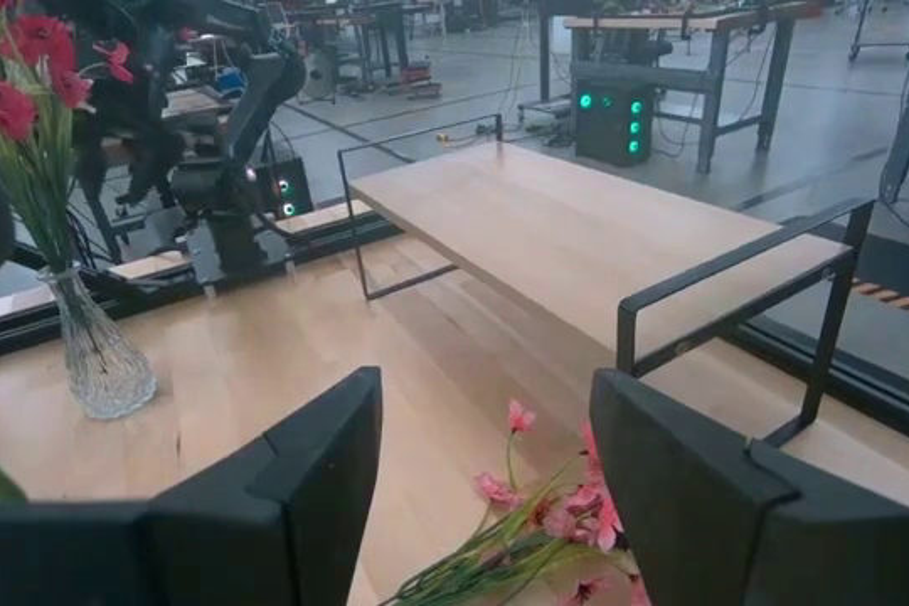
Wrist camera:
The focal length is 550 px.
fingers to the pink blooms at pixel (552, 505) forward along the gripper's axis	18.7 centimetres
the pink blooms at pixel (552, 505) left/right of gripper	Right
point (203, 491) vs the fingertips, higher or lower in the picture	Lower
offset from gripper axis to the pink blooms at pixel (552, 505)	6.1 centimetres to the right, 19.3 centimetres down
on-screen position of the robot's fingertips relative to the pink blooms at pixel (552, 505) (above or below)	Above
